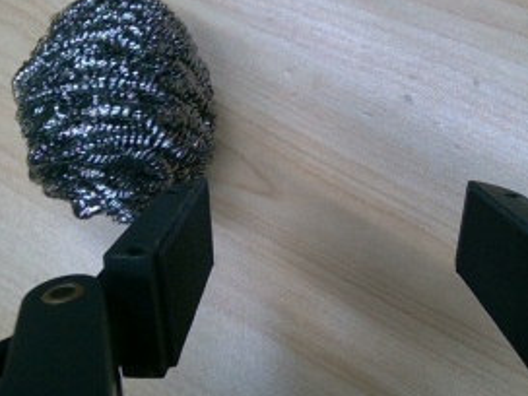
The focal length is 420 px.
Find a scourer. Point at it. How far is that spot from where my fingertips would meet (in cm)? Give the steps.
Where the fingertips would meet: pixel (333, 218), depth ≈ 11.2 cm
Scourer: pixel (113, 90), depth ≈ 10.1 cm
Forward = object depth - fingertip depth = 10.1 - 11.2 = -1.1 cm
Right of the fingertips ≈ -5.4 cm
Down from the fingertips ≈ -3.1 cm
Total distance = √(forward² + right² + down²) = √((-1.1)² + (-5.4)² + (-3.1)²) = 6.3 cm
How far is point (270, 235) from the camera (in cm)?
13.9
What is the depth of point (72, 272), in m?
0.145
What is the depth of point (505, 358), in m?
0.126
